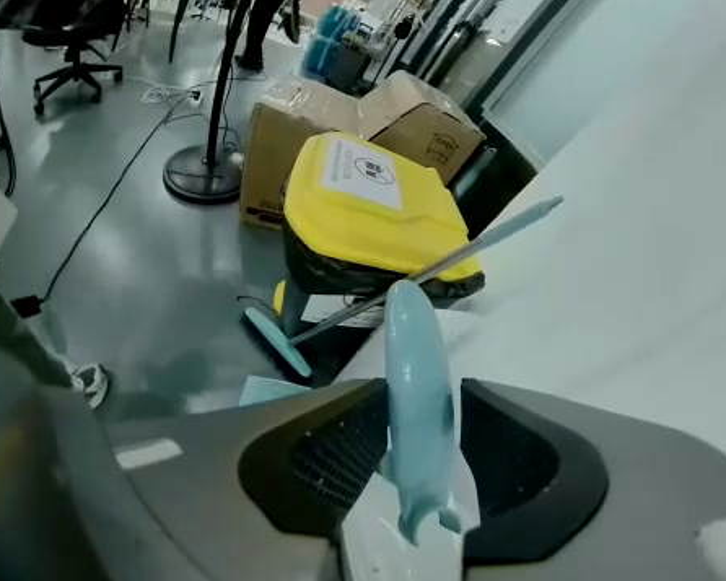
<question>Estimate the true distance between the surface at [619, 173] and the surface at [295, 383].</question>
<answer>85 cm</answer>
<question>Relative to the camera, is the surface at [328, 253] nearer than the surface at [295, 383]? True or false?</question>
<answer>true</answer>
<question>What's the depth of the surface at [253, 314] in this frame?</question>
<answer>70 cm</answer>
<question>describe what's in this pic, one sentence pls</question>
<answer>A tilted view of an indoor workspace with a yellow-lidded bin, brown boxes, a long-handled tool with a light blue head, a black stand and an office chair on a shiny grey floor, with a light blue object and dark gripper parts up close.</answer>
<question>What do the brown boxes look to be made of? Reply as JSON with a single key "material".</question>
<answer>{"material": "cardboard"}</answer>
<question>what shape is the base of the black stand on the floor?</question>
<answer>round, like a flat disc</answer>
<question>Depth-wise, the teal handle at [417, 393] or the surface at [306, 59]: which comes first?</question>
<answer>the teal handle at [417, 393]</answer>
